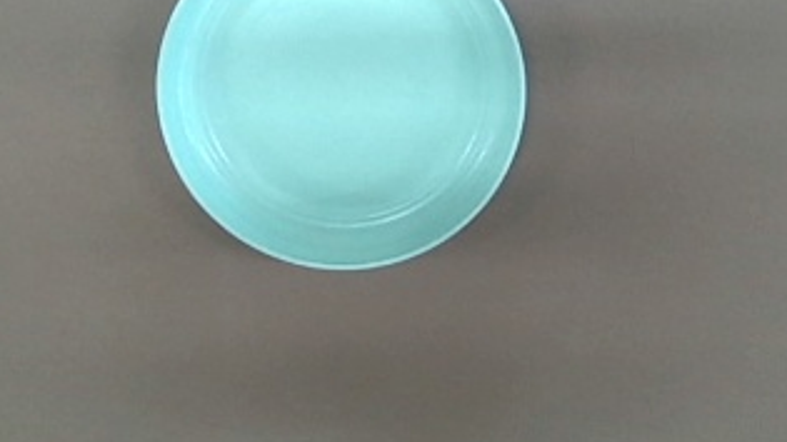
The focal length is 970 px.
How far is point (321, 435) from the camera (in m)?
0.605
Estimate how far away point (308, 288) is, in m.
0.578
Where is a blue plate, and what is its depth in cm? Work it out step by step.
Position in the image: (338, 58)
Edge pixels: (158, 89), (525, 89)
Size in pixels = 525 - 158 = 367 px
Actual size: about 19.8 cm
Distance from the camera = focal length * actual size / size in pixels = 970 * 19.8 / 367 = 52.3 cm
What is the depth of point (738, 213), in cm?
55.6
